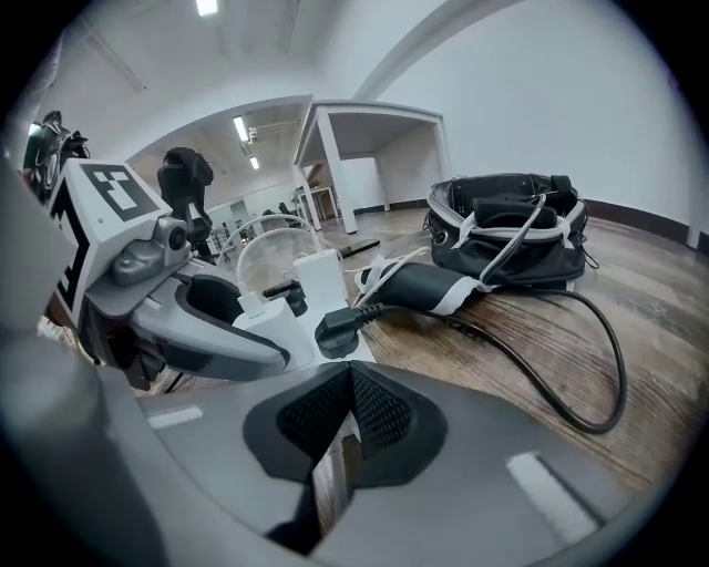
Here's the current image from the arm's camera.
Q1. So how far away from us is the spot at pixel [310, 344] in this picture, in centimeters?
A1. About 14.3 centimeters.

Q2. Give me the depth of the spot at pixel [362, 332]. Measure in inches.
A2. About 7.5 inches.

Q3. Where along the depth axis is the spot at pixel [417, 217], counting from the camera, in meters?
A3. About 0.964 meters.

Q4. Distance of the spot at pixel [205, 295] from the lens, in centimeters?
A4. About 11.2 centimeters.

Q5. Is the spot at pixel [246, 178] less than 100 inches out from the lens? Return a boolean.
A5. False

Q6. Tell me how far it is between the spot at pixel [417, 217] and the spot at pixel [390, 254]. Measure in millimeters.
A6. About 680 millimeters.

